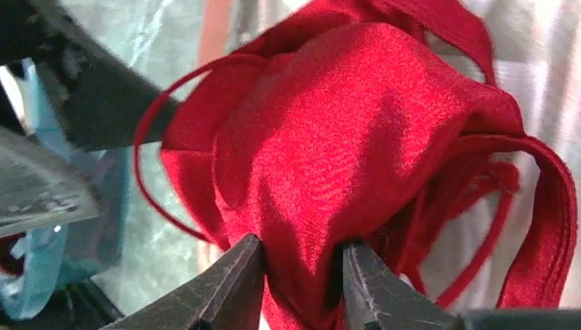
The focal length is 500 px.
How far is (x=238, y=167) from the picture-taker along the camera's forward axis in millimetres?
155

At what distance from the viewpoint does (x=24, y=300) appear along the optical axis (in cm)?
39.5

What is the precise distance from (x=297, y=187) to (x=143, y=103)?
5.30 inches

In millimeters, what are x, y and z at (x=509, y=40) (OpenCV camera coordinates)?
(76, -43, 167)

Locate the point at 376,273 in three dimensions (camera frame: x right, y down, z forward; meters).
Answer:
(0.019, 0.023, 0.105)

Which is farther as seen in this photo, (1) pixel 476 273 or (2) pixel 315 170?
(1) pixel 476 273

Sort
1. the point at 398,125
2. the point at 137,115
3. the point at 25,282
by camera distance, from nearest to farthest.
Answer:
1. the point at 398,125
2. the point at 137,115
3. the point at 25,282

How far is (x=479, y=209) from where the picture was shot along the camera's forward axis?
7.16 inches

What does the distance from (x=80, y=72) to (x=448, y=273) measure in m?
0.194

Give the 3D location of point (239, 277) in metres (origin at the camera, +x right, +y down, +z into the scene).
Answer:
(-0.011, 0.024, 0.106)

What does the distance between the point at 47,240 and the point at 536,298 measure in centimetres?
33.9

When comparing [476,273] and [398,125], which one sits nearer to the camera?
[398,125]

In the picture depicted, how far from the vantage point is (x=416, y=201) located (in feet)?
0.478

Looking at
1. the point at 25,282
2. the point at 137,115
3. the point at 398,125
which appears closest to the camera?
the point at 398,125

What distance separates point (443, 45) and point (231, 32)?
0.170m

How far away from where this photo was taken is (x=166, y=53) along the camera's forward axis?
0.386 m

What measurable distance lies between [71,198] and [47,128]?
214 millimetres

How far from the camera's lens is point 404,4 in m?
0.163

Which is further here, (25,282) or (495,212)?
(25,282)

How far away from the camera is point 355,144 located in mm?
134

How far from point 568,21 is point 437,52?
0.149ft

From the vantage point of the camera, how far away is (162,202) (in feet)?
1.295

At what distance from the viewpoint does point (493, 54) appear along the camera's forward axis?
0.174 meters
